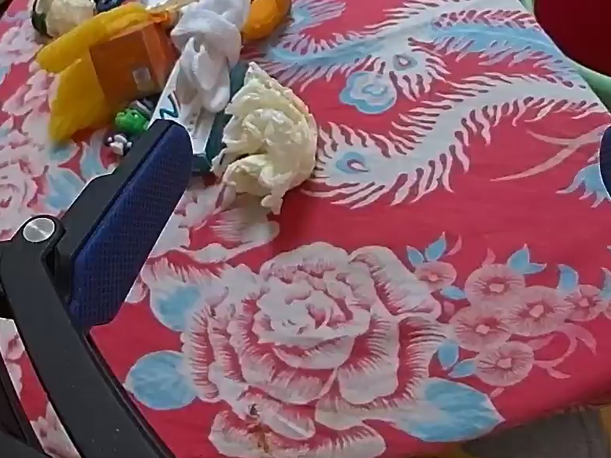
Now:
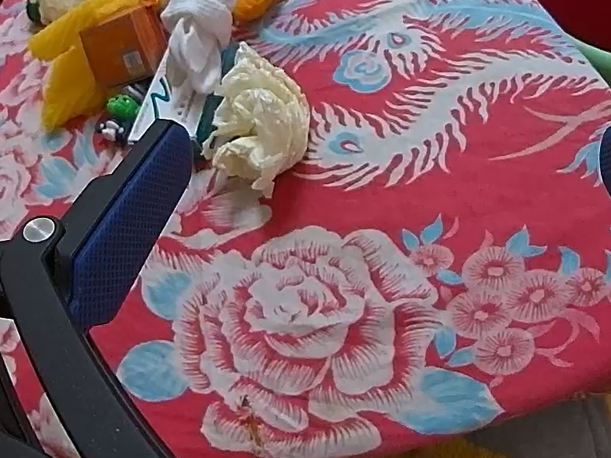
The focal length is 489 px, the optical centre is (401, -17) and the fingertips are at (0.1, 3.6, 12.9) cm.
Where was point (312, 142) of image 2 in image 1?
[319, 161]
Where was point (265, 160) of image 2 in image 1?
[275, 179]
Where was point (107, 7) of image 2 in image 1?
[117, 22]
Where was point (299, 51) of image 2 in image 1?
[306, 71]
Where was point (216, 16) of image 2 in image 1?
[227, 36]
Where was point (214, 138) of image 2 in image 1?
[224, 155]
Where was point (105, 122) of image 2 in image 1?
[113, 136]
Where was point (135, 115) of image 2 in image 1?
[143, 130]
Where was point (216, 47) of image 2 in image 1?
[225, 66]
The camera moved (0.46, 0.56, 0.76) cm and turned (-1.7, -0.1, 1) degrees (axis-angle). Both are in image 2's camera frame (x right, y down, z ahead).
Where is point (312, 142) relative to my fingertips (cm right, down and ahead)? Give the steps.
Match in image 1: (319, 161)
Lens distortion: small
With the camera's turn undone = (319, 161) rotated by (1.7, 0.1, -1) degrees = (324, 146)
Shift in x = 324 − 312 = 12 px
Pixels from centre = 324 − 401 = -77 px
Depth = (focal length × move right − pixels from centre × move ahead) ÷ shift = (489 × 0.46 − (-77) × 0.76) ÷ 12 = (224.94 − (-58.52)) ÷ 12 = 283.46 ÷ 12 = 23.6 cm
Right of the camera ≈ -4.5 cm
Down from the camera ≈ 8.1 cm
From the fingertips = (right, down, depth) − fingertips = (-4.5, 8.1, 23.6) − (0.1, 3.6, 12.9) = (-4.6, 4.5, 10.7) cm
Between the fingers? no
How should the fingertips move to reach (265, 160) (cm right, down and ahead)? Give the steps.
Match in image 1: (275, 179)
Lens distortion: large, but it mostly cancels out here
With the camera's turn undone = (275, 179) rotated by (1.7, 0.1, -1) degrees = (281, 164)
Shift in x = 281 − 265 = 16 px
Pixels from centre = 281 − 401 = -120 px
Depth = (focal length × move right − pixels from centre × move ahead) ÷ shift = (489 × 0.46 − (-120) × 0.76) ÷ 16 = (224.94 − (-91.2)) ÷ 16 = 316.14 ÷ 16 = 19.8 cm
Right of the camera ≈ -5.9 cm
Down from the camera ≈ 7.8 cm
From the fingertips = (right, down, depth) − fingertips = (-5.9, 7.8, 19.8) − (0.1, 3.6, 12.9) = (-6.0, 4.2, 6.9) cm
Between the fingers? no
